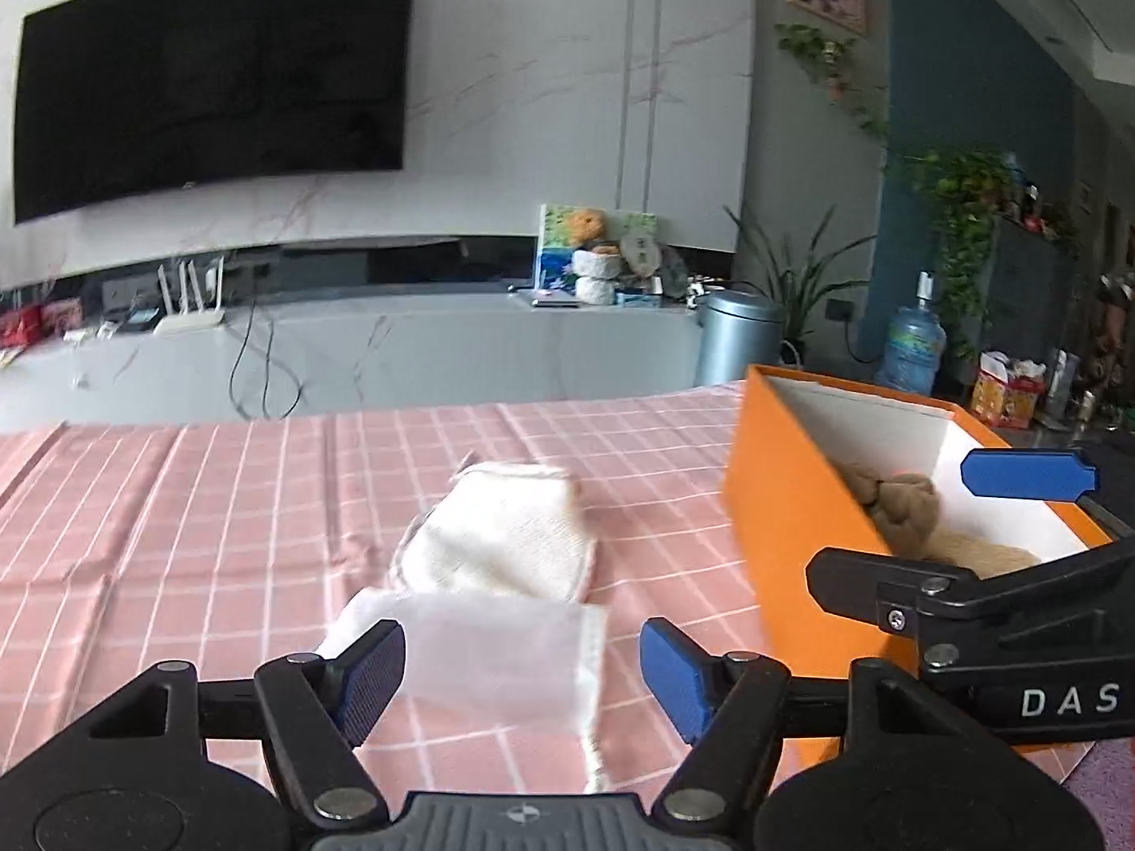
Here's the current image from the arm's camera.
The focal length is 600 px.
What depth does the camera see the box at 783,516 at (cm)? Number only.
33.8
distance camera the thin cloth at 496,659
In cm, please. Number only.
30.7
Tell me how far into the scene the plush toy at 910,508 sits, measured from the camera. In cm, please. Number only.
31.3
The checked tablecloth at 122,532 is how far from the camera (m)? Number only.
0.385
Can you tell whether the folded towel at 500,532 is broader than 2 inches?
Yes.
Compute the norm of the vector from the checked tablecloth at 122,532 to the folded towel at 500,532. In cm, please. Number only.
29.5
